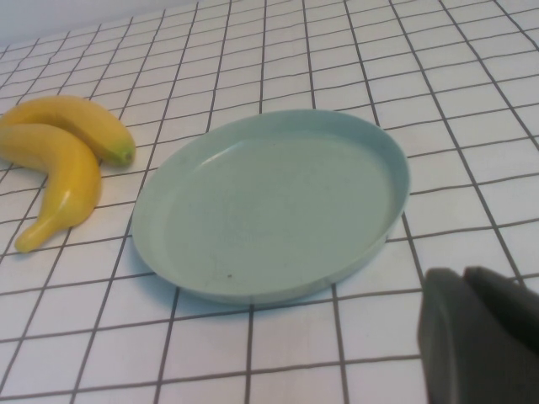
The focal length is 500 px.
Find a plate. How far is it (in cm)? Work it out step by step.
Location: (275, 204)
Opposite edges: (136, 245), (408, 170)
Size in the image = sqrt((408 - 136)^2 + (245 - 170)^2) = 282 px
True size ≈ 18.0 cm
Distance from the camera = focal length * true size / size in the image = 500 * 18.0 / 282 = 31.9 cm
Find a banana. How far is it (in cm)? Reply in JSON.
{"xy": [47, 149], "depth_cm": 40.3}
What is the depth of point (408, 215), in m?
0.31
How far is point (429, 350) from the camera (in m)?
0.11
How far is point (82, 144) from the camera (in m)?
0.41
